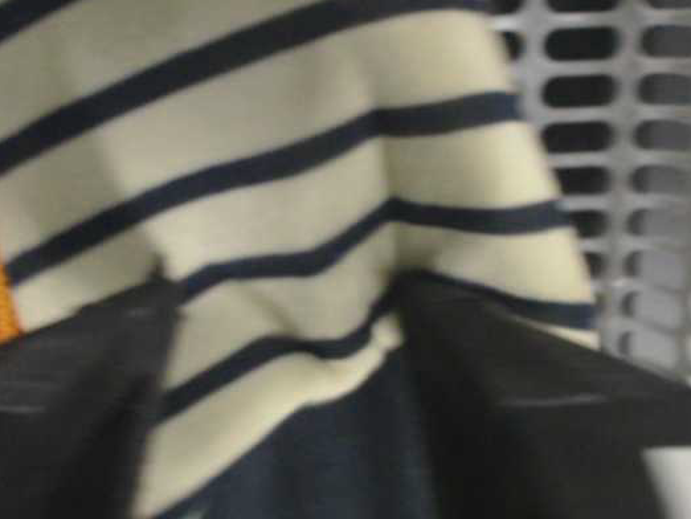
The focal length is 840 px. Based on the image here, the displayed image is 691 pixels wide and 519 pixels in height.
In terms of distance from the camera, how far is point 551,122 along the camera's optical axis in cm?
30.0

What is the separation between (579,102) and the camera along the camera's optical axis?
0.307 meters

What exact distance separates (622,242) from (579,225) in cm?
1.6

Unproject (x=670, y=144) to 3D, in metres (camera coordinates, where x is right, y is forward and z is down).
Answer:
(0.116, 0.307, -0.041)

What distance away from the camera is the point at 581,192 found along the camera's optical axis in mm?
310

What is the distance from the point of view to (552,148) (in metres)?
0.309

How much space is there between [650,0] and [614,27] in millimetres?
15

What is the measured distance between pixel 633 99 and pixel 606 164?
2.4 cm

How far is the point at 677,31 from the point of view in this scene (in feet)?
0.969

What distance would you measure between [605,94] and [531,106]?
0.029 meters

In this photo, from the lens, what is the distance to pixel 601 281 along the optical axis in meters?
0.311

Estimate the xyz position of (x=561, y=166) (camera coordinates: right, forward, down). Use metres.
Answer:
(0.077, 0.303, -0.033)

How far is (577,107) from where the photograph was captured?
0.304m

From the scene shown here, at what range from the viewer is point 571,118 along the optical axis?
300 mm

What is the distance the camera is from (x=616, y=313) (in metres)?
0.312

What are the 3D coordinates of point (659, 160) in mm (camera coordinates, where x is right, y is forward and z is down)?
(110, 300, -34)
